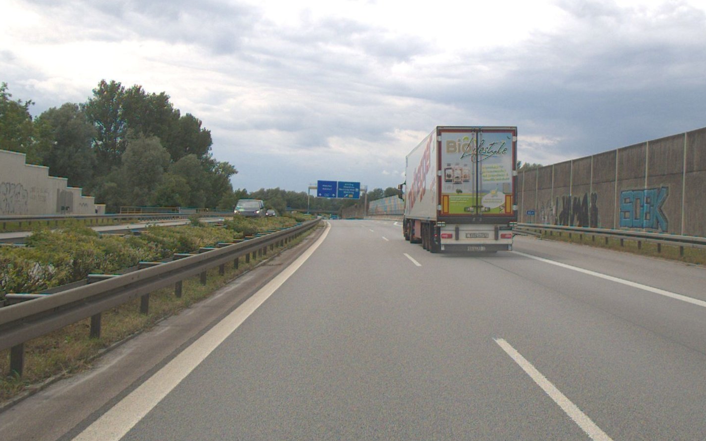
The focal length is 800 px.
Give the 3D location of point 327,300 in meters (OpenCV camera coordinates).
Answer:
(-0.42, 1.26, 13.31)

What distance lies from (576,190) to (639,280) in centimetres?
2755

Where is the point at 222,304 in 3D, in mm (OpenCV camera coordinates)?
(-2084, 1284, 12934)

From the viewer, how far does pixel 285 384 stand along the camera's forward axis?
7.08m

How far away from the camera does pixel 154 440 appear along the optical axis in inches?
213

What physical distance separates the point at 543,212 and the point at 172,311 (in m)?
42.1

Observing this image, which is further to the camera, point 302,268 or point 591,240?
point 591,240

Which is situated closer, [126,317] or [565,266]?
[126,317]

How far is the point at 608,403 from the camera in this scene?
6.24 metres

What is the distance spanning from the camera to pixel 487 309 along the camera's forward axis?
12.1 m

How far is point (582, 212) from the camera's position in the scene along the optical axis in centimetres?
4219

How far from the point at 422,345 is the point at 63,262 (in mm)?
4171

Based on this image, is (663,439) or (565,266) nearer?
(663,439)

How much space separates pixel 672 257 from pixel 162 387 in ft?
69.1

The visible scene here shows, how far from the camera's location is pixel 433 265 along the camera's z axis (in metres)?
21.7

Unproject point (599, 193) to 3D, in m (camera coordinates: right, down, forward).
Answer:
(12.24, -1.29, 39.09)

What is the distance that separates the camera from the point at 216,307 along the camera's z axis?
12616 mm

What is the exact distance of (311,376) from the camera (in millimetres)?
7313

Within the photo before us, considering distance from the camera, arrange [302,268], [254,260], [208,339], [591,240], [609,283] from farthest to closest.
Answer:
[591,240]
[254,260]
[302,268]
[609,283]
[208,339]

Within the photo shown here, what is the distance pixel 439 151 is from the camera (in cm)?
2447

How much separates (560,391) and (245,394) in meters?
2.64

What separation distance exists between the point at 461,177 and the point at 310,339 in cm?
1558

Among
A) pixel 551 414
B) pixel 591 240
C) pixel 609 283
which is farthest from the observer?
pixel 591 240
